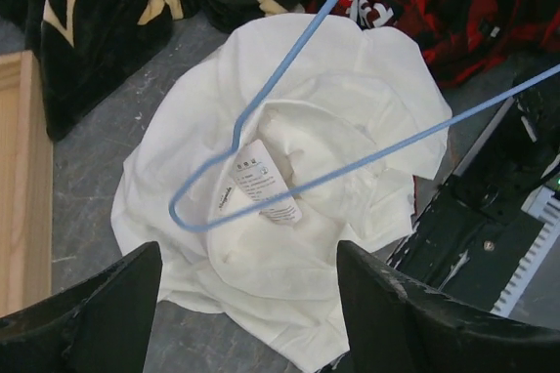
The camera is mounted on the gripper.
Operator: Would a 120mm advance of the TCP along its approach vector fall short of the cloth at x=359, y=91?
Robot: yes
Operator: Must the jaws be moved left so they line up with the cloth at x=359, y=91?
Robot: no
